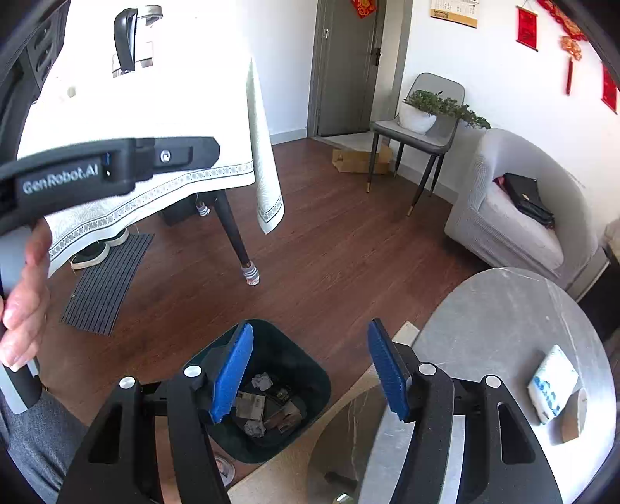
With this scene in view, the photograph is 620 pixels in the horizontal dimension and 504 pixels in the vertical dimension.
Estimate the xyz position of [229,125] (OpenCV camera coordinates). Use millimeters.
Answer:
(-152, -260, 383)

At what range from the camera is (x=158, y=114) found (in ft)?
0.95

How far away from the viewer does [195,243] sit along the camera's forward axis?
3.183ft

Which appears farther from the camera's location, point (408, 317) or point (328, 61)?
point (328, 61)

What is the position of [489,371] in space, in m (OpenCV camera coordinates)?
(0.153, 0.094, 0.143)

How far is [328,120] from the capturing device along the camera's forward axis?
207.3cm

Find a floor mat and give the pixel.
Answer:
(109,283)

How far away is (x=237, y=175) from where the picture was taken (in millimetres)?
448

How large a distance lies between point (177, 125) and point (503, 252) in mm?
1162

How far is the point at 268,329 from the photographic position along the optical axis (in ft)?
1.43

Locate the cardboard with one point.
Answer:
[574,419]

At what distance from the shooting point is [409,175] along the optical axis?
1567mm

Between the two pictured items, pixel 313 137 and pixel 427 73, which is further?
pixel 313 137

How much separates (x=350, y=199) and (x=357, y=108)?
62.89 inches

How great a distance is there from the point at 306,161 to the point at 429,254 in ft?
3.66

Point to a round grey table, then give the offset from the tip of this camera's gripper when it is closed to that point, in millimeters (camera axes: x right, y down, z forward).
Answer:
(504, 318), offset (202, 23, 52)

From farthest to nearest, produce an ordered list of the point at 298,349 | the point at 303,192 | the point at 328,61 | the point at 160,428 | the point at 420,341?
the point at 328,61 > the point at 303,192 > the point at 160,428 > the point at 298,349 > the point at 420,341

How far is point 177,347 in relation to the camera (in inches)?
25.10

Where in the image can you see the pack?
(552, 382)

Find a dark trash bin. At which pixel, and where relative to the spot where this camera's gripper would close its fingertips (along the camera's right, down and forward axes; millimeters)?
(310, 384), offset (1, 224, 328)

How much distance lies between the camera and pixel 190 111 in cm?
32.5

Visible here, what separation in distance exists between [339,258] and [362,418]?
2.105ft
